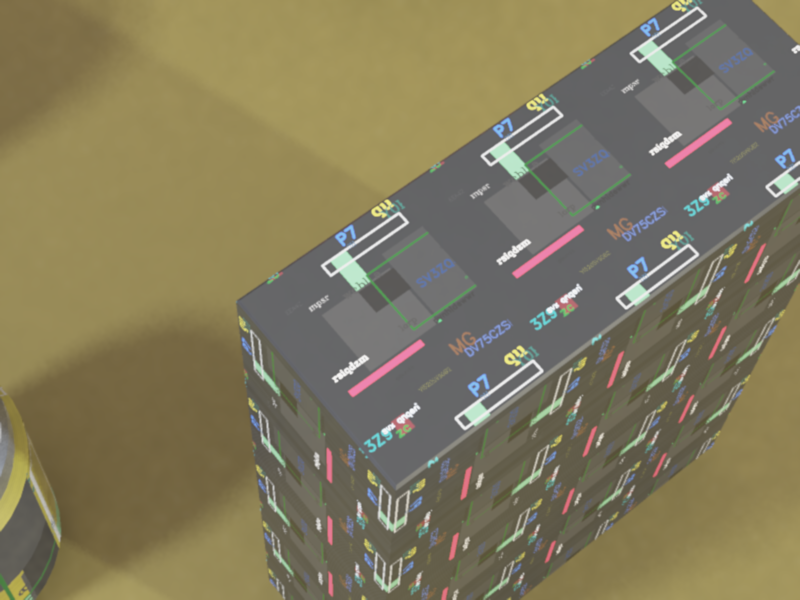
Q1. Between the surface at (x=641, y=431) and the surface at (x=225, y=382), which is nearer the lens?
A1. The surface at (x=641, y=431)

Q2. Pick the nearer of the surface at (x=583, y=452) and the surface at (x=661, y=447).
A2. The surface at (x=583, y=452)

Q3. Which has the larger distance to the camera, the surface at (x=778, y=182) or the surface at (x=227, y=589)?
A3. The surface at (x=227, y=589)

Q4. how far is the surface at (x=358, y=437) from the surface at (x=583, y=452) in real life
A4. 0.120 m

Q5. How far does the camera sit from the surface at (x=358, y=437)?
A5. 0.401 m

